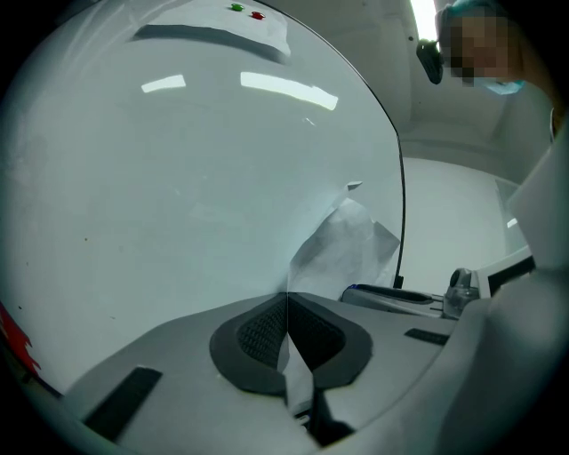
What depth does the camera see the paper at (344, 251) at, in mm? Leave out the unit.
137
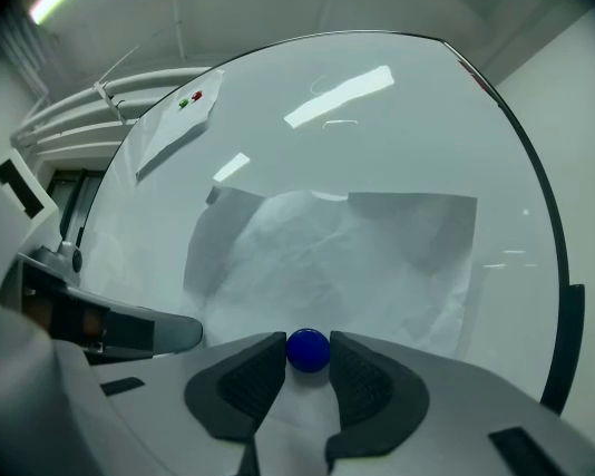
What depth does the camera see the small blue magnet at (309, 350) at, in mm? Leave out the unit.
100
